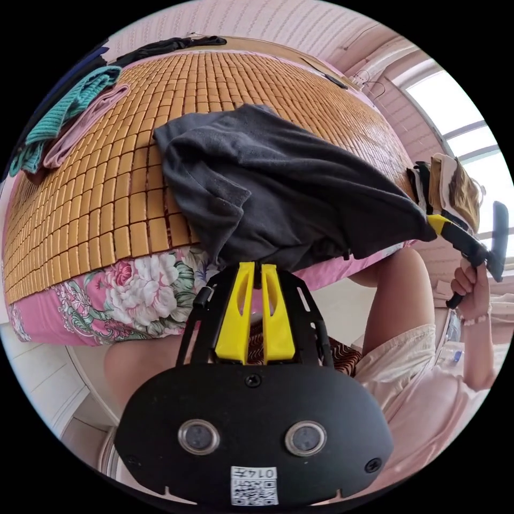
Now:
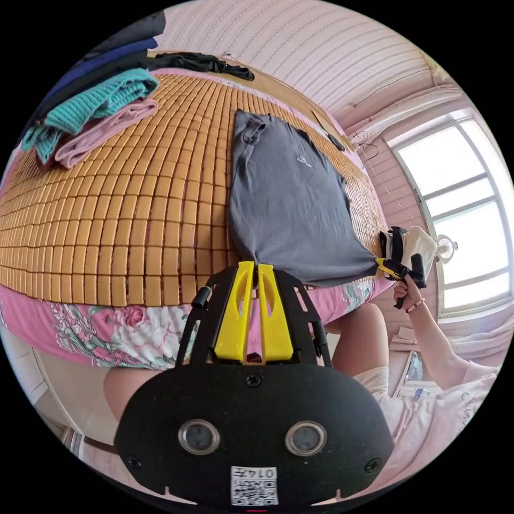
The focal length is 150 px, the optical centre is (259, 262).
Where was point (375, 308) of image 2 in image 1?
[414, 254]
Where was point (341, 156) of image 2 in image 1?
[345, 93]
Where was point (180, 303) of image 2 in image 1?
[170, 248]
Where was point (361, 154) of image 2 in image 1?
[368, 94]
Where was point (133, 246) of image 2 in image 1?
[117, 199]
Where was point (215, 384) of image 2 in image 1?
on the gripper
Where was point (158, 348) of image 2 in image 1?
[151, 308]
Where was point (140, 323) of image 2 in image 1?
[129, 280]
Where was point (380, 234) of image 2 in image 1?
[408, 170]
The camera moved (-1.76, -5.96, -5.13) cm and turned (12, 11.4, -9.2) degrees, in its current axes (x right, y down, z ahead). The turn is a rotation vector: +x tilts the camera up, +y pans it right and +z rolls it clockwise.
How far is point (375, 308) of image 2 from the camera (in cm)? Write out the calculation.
In image 1: (414, 254)
Lens distortion: too large to triangulate
Depth: about 44.7 cm
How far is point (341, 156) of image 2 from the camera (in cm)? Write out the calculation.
In image 1: (345, 93)
Lens distortion: too large to triangulate
Depth: about 69.3 cm
